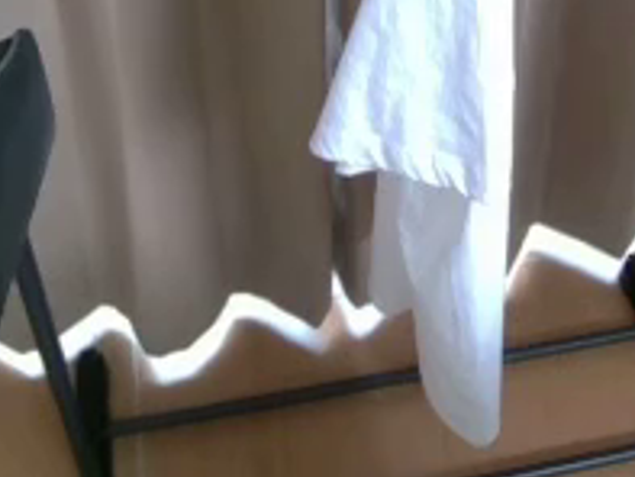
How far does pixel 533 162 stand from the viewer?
137.6cm

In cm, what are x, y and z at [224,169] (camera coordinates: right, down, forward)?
(-11.1, -8.5, 126.1)

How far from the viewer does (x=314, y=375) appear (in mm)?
1435

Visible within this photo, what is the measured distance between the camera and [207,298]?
4.667 ft

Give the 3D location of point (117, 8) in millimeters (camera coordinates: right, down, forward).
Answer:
(-194, -224, 1013)

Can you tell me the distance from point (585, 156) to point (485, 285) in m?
0.65

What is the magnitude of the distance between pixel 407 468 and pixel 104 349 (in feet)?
1.44

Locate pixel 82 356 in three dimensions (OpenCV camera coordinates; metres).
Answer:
(-0.312, 0.151, 1.447)

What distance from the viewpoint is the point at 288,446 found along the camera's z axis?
1377 mm

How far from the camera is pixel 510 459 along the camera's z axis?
134.7 centimetres

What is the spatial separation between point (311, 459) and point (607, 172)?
1.756ft

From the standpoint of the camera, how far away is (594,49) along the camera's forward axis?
4.107 feet

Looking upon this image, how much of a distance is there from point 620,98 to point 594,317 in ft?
1.11

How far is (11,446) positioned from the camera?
4.582ft

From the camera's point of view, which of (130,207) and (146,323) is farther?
(146,323)

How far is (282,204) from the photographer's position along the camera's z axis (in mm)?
1307

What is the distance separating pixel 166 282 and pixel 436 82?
82.6 cm

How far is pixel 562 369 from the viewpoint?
1425 millimetres

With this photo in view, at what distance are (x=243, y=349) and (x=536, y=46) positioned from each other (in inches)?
22.78
